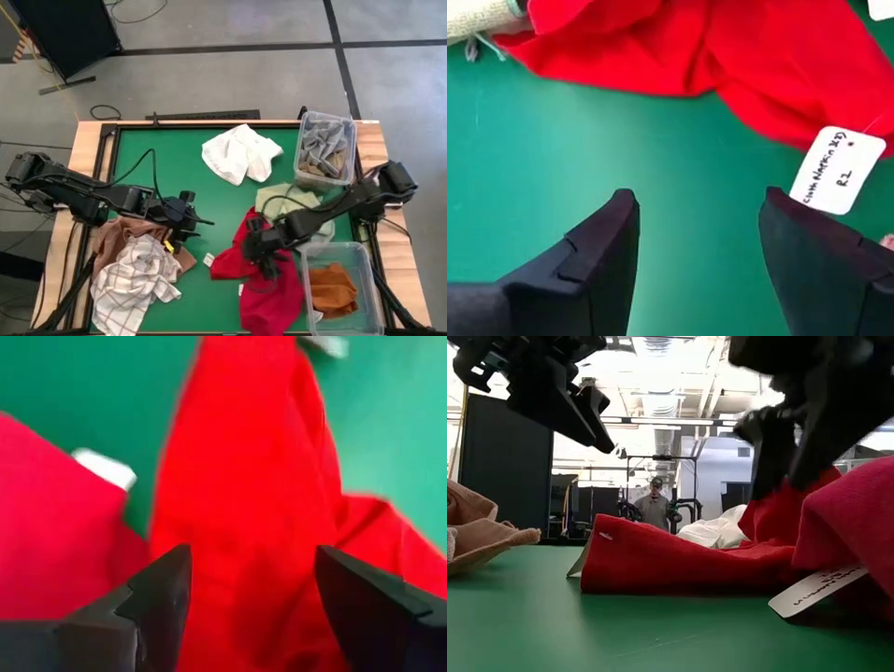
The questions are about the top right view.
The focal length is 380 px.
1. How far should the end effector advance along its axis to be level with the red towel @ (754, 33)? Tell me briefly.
It's 15.1 cm.
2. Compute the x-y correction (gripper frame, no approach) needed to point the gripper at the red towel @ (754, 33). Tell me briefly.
Correction is 4.7 cm to the right and 3.9 cm up.
